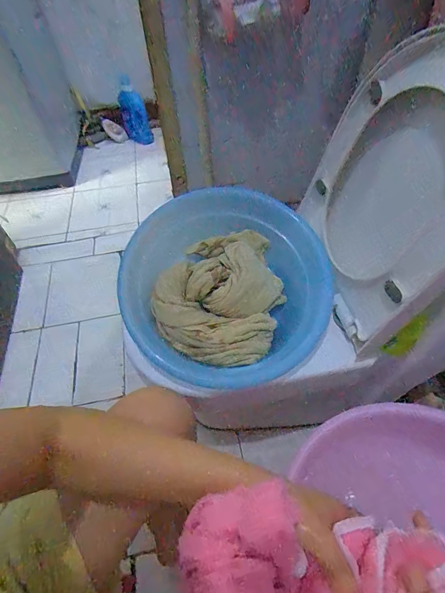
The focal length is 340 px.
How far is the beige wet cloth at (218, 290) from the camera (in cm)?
63.3
